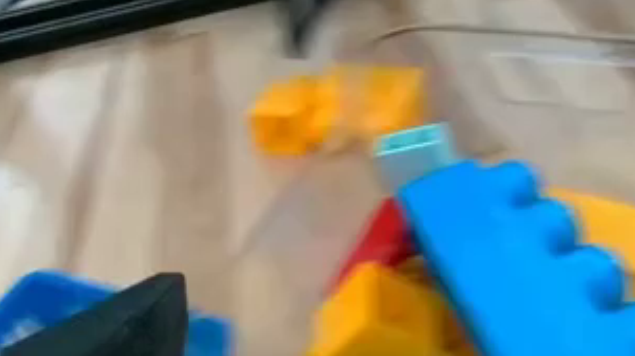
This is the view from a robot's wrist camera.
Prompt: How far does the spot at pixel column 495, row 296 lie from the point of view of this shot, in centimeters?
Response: 23.9 cm

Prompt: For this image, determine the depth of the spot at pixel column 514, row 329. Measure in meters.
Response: 0.226 m

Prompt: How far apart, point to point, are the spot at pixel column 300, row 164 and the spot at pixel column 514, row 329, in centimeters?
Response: 22.9 cm

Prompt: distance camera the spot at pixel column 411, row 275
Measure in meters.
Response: 0.287 m

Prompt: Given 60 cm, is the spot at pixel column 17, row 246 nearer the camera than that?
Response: Yep

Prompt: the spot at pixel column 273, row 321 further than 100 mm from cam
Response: Yep

